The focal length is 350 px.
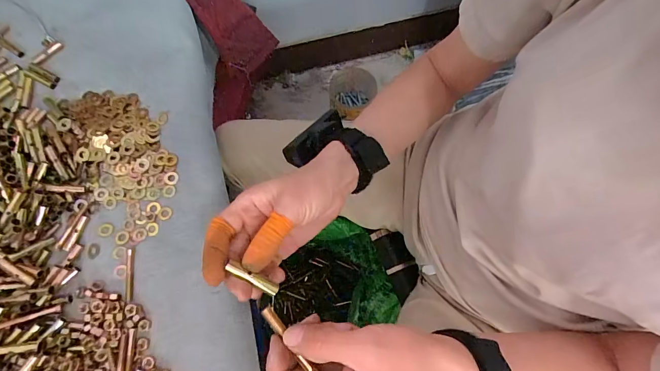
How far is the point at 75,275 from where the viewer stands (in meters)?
0.398

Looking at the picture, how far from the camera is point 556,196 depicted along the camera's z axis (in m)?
0.236

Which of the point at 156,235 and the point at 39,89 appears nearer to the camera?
the point at 156,235

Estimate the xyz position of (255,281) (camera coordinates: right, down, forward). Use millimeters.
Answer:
(-55, 71, 257)

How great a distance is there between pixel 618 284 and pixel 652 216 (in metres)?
0.049

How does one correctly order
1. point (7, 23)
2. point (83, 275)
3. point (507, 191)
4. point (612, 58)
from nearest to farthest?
point (612, 58)
point (507, 191)
point (83, 275)
point (7, 23)

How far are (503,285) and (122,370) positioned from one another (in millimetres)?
395

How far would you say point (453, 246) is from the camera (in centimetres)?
40.3

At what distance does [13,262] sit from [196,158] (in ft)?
0.721

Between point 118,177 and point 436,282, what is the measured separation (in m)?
0.416

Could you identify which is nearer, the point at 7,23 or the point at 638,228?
the point at 638,228

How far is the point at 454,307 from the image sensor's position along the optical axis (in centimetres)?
41.5

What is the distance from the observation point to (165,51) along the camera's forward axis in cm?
49.1

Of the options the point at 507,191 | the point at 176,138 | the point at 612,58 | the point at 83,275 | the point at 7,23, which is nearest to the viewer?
the point at 612,58

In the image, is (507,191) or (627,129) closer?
(627,129)

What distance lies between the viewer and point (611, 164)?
206mm

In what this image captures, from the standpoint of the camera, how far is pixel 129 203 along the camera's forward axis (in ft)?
1.390

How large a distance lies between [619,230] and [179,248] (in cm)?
40.4

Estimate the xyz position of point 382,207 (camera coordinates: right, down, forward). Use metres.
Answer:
(0.074, 0.030, 0.493)

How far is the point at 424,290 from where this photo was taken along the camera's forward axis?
1.519 ft

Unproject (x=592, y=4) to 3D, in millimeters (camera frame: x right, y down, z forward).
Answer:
(157, -108, 208)

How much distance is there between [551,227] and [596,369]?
0.474 feet

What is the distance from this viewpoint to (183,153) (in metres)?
0.446
